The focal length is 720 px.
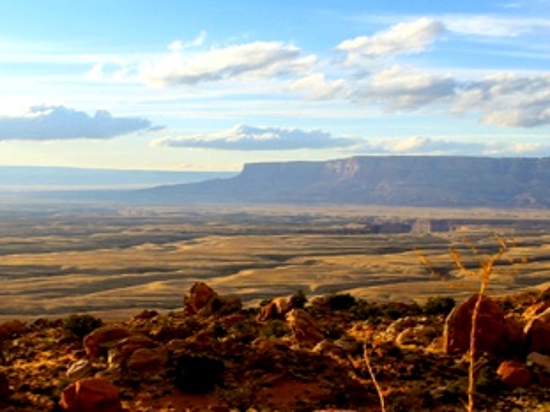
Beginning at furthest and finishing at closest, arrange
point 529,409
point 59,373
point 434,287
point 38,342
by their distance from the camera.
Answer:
point 434,287, point 38,342, point 59,373, point 529,409

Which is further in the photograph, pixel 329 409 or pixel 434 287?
pixel 434 287

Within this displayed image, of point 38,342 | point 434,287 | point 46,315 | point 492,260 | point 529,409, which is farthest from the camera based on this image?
point 434,287

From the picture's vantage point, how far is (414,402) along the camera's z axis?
17.5 m

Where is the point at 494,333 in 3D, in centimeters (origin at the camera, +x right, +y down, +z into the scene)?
(635, 369, 2047)

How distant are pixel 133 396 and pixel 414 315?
13139mm

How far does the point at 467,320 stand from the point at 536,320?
82.1 inches

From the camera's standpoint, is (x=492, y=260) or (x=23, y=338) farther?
(x=23, y=338)

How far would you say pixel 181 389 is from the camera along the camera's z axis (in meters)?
18.8

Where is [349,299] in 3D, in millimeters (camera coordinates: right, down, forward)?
(3166, 4004, 30385)

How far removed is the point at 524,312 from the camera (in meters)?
26.6

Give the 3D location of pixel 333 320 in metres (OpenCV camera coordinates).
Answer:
(2.23, 4.39, 27.20)

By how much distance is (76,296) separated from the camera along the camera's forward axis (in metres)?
71.4

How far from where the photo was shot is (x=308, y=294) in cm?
6965

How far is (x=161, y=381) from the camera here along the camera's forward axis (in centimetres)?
1942

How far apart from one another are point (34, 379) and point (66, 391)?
11.2ft

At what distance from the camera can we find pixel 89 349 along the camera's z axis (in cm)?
2243

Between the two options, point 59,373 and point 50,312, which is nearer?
point 59,373

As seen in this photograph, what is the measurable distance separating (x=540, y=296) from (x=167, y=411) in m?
18.4

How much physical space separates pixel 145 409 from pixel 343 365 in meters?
5.86

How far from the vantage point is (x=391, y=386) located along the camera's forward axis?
18.6 metres

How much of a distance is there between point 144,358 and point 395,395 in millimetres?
7235

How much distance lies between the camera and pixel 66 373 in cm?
2054
